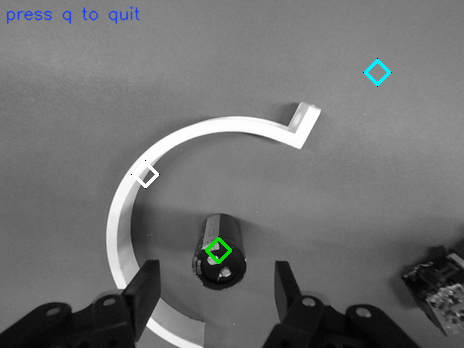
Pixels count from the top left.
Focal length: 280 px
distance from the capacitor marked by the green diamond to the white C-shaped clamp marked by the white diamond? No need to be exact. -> The straight-line distance between the capacitor marked by the green diamond and the white C-shaped clamp marked by the white diamond is 65 millimetres.
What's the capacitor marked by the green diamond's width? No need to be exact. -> Side to side, the width of the capacitor marked by the green diamond is about 26 millimetres.
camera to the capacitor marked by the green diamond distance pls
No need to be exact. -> The distance from the camera to the capacitor marked by the green diamond is 149 millimetres.
